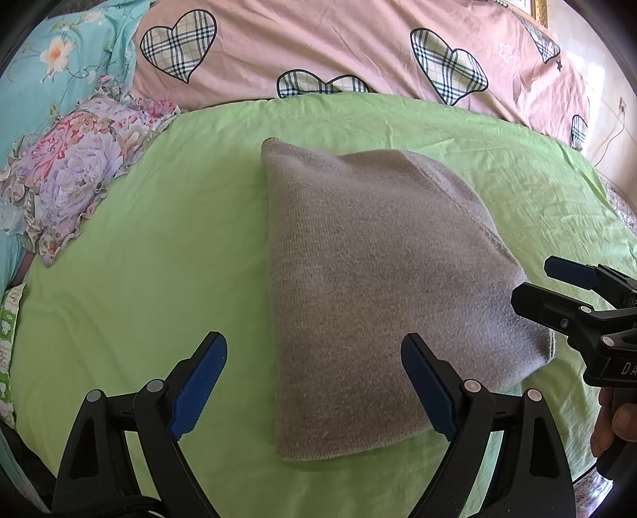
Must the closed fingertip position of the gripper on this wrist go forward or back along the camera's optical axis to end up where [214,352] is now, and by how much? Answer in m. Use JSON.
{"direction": "back", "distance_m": 0.033}

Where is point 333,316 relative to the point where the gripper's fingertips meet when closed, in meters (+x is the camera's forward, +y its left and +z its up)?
(0.012, -0.012, 0.006)

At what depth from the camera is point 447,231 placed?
17.5 cm

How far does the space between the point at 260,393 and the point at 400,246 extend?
0.14 metres

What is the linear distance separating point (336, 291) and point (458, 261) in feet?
0.31

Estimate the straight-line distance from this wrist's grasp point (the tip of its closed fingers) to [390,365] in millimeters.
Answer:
51

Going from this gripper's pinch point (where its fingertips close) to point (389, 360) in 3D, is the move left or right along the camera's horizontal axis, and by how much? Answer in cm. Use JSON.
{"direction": "right", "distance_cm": 4.5}

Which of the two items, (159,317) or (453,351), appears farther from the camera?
(159,317)

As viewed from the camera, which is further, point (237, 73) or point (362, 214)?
point (237, 73)

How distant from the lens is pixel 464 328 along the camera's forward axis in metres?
0.14

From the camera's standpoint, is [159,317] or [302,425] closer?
[302,425]

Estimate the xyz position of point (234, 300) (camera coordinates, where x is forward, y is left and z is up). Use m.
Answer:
(0.198, 0.066, -0.027)

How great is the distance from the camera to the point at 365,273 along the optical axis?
155mm

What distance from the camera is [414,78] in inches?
14.98

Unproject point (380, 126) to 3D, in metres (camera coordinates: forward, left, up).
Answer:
(0.367, -0.117, 0.244)

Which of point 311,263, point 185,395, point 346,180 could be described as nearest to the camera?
point 185,395

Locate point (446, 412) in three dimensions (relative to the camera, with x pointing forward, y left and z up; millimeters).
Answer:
(62, -44, -48)

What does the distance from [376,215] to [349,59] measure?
0.42 m

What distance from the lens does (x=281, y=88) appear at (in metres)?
0.42

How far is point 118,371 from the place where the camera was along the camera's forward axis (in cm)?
14.9

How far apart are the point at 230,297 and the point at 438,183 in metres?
0.23

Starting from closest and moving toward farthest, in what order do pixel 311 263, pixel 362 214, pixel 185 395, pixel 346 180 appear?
1. pixel 185 395
2. pixel 311 263
3. pixel 362 214
4. pixel 346 180

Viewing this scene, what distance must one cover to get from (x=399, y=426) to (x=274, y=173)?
0.23 meters

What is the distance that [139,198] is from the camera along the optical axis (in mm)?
295

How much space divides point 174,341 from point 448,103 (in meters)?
0.66

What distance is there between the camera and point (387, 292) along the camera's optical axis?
0.15 m

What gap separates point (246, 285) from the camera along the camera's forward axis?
20.6cm
